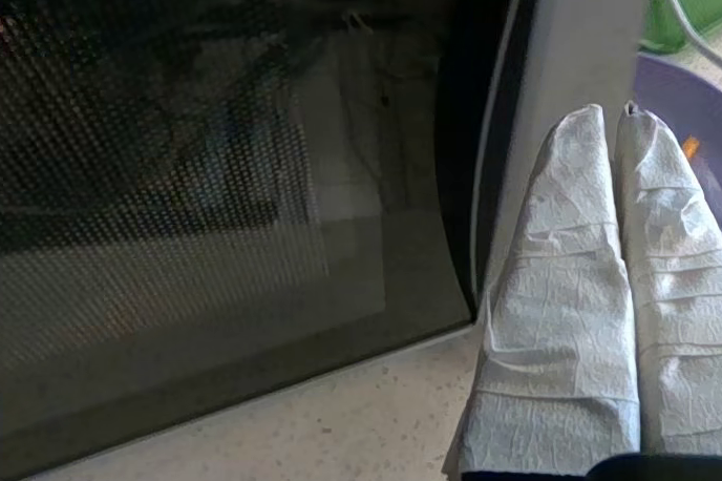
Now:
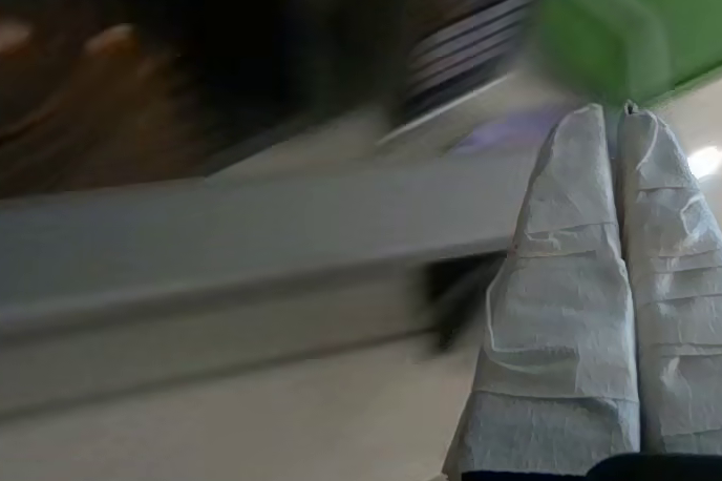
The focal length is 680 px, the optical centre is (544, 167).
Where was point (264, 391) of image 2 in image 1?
[234, 452]
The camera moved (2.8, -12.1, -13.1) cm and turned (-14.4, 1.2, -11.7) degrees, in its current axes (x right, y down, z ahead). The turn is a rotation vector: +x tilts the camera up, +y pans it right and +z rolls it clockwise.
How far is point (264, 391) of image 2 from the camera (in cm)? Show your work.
Match in image 1: (234, 452)
Lens distortion: small
Without the rotation = (234, 452) rotated by (14.4, -1.2, 11.7) degrees = (203, 205)
Shift in y = 205 - 391 = -186 px
Pixels from centre = 205 - 167 = 38 px
Depth = (focal length * move down - pixels from centre * move ahead) / shift = (680 * (-12.1) - 38 * (-13.1)) / (-186) = (-8228 - (-497.8)) / (-186) = -7730.2 / (-186) = 41.6 cm
